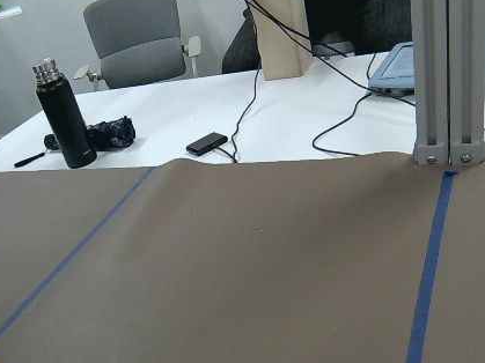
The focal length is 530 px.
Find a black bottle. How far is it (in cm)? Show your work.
Pixel: (56, 94)
Opposite edges: (49, 119), (77, 107)
Apparent span = sqrt((77 - 49)^2 + (119 - 107)^2) = 30 px
Real span: about 6.5 cm
Depth = focal length * real span / apparent span = 530 * 6.5 / 30 = 114.8 cm
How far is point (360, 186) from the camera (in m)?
0.592
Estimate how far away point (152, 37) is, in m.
2.566
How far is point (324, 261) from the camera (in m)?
0.508
